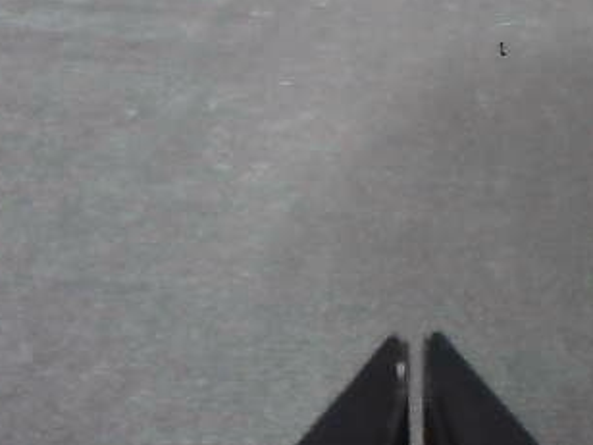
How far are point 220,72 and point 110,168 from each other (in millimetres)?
94

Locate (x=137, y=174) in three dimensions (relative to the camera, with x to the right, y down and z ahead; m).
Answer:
(-0.066, -0.021, 0.385)

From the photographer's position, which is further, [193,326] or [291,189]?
[291,189]

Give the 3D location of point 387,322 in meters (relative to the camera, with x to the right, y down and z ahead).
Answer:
(0.031, 0.034, 0.301)

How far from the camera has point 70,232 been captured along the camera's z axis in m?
0.356

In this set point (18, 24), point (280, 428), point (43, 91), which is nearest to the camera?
point (280, 428)

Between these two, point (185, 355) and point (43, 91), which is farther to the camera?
point (43, 91)

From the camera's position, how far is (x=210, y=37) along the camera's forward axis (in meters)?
0.490

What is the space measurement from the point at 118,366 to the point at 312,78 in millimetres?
202

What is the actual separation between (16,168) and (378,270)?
0.170 metres

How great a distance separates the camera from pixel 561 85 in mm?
422

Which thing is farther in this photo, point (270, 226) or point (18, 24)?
point (18, 24)

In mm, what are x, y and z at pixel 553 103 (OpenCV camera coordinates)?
(124, -58, 410)

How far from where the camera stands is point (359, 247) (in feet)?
1.096

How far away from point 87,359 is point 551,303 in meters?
0.156

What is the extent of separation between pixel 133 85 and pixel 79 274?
14.3 cm

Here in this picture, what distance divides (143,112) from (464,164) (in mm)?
156

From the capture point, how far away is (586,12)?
1.604ft

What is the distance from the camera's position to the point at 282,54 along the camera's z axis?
0.470 metres

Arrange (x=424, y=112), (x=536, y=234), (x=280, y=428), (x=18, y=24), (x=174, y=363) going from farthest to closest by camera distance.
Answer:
1. (x=18, y=24)
2. (x=424, y=112)
3. (x=536, y=234)
4. (x=174, y=363)
5. (x=280, y=428)

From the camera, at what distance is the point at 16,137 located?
1.364ft

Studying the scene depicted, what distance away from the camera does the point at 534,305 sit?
0.986ft

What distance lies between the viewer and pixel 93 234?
13.93 inches
